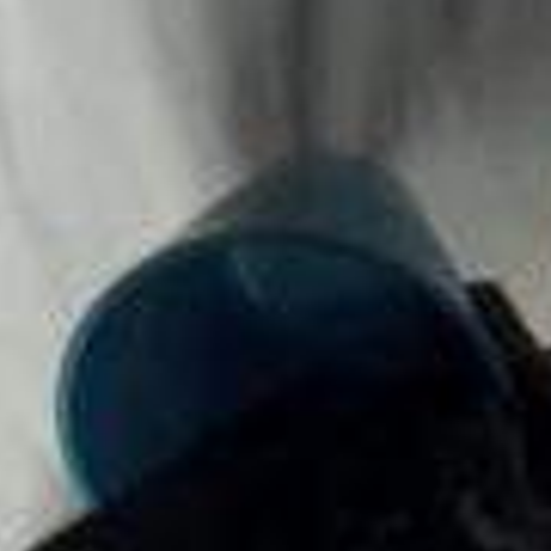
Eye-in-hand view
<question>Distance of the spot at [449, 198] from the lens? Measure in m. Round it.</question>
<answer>0.25</answer>
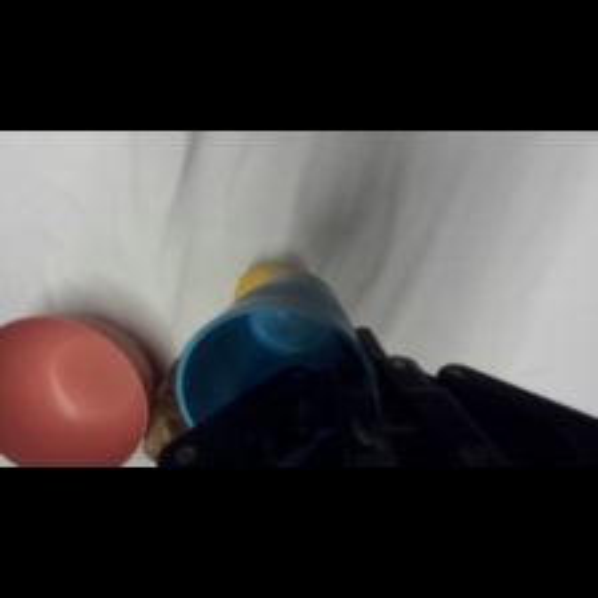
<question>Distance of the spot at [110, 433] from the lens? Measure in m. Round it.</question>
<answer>0.36</answer>
